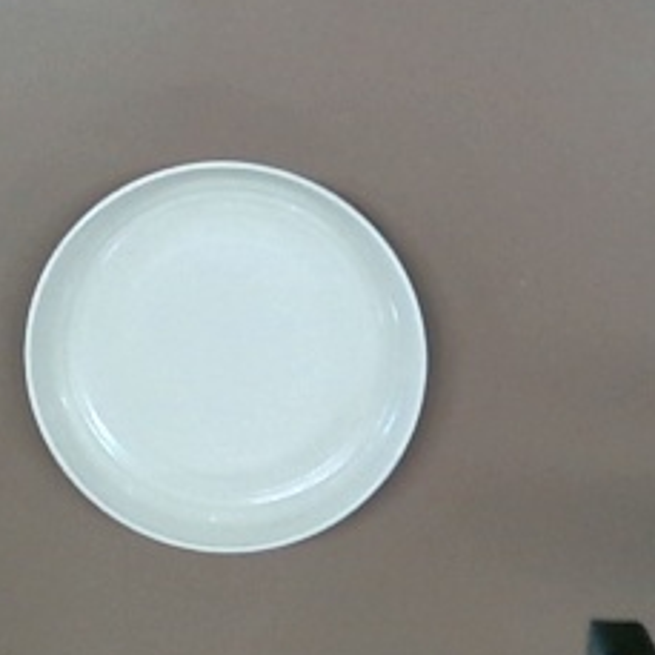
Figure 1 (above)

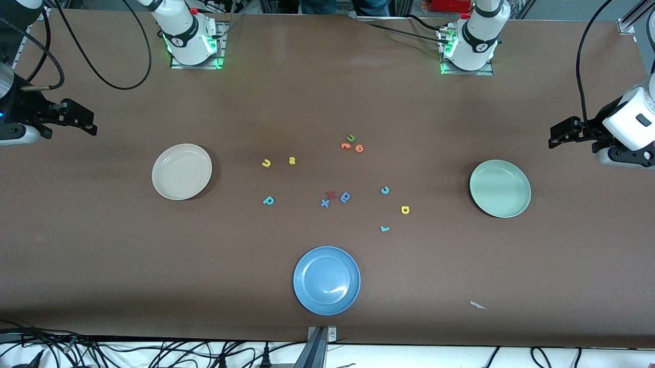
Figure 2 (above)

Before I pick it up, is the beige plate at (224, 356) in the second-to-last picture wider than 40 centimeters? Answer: No.
